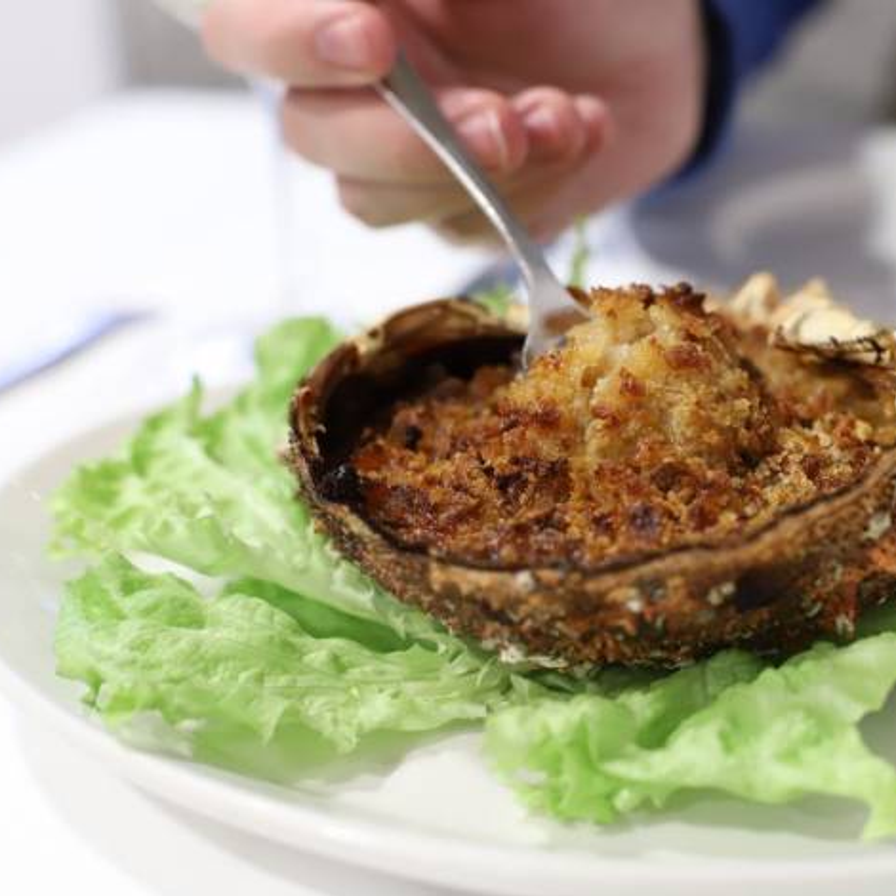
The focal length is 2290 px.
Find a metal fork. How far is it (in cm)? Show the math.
Pixel: (492, 204)
Edges: (397, 60), (561, 330)
Span in the image = √((561 - 397)² + (330 - 60)²) = 316 px
Real span ≈ 7.3 cm
Distance from the camera = focal length · real span / span in the image = 2290 · 7.3 / 316 = 52.9 cm
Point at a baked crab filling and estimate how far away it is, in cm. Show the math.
Pixel: (622, 439)
Edges: (359, 481), (893, 397)
Span in the image = √((893 - 359)² + (481 - 397)²) = 541 px
Real span ≈ 10.4 cm
Distance from the camera = focal length · real span / span in the image = 2290 · 10.4 / 541 = 44.0 cm
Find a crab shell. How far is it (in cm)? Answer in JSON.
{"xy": [666, 584], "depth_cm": 40.7}
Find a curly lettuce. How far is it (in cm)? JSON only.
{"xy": [540, 733], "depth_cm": 40.7}
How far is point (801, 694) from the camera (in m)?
0.409
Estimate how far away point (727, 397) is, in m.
0.445
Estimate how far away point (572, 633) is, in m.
0.417
